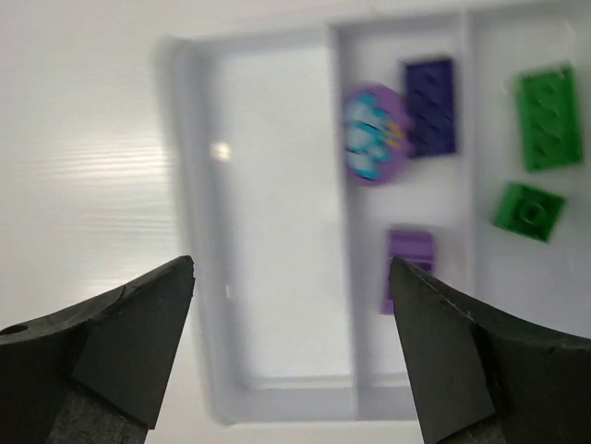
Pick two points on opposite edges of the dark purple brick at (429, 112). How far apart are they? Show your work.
Actual size ≈ 6.2 cm
Edges: (428, 59), (431, 155)
Size in the image = √((431 - 428)² + (155 - 59)²) = 96 px
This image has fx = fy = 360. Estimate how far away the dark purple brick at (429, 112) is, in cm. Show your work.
Depth = focal length · actual size / size in the image = 360 · 6.2 / 96 = 23.2 cm
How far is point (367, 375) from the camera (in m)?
0.282
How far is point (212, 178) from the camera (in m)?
0.275
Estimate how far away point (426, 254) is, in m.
0.244
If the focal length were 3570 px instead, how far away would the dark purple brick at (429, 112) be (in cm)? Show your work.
Depth = focal length · actual size / size in the image = 3570 · 6.2 / 96 = 230.6 cm
